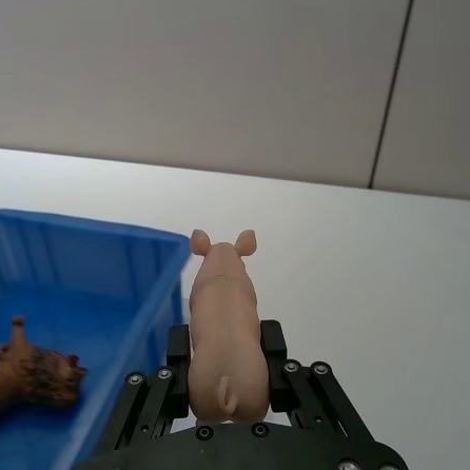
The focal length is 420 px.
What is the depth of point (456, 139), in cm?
47.1
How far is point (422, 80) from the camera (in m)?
0.448
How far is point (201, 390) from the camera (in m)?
0.143
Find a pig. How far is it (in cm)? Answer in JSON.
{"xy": [228, 370], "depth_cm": 14.5}
